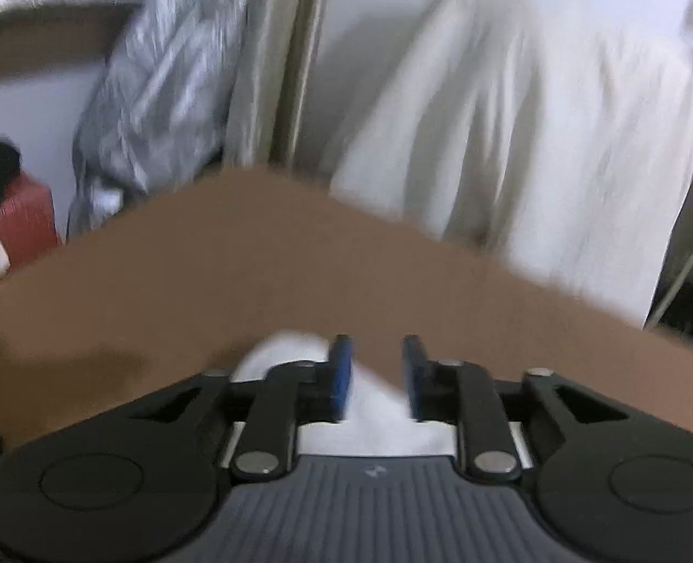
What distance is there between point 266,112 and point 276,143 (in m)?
0.150

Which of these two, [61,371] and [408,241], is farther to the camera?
[408,241]

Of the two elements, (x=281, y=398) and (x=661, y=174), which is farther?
(x=661, y=174)

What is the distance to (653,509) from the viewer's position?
3.9cm

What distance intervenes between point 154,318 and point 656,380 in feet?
2.493

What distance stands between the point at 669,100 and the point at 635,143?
0.154 metres

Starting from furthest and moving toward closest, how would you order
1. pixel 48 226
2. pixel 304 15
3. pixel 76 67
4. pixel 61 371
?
pixel 304 15, pixel 76 67, pixel 48 226, pixel 61 371

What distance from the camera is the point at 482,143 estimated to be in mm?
825

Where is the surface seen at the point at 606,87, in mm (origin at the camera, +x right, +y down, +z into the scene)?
(568, -426, 684)

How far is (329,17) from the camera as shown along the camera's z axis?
1.232 m

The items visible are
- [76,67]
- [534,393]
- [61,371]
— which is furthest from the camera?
[76,67]

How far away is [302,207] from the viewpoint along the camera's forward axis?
74.2cm

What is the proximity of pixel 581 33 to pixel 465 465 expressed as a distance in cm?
97.7

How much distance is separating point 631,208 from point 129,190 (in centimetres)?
123.5

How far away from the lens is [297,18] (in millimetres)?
1113

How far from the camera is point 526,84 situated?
741 mm

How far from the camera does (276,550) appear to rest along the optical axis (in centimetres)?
4.6

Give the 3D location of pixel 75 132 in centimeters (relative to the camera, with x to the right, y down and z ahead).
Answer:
(-69.6, -36.0, 80.8)

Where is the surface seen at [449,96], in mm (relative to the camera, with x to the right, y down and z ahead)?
(236, -434, 857)

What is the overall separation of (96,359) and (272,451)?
16.97 inches

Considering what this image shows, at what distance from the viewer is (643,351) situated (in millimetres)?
580

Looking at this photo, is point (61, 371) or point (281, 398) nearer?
point (281, 398)

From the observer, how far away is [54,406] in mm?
333
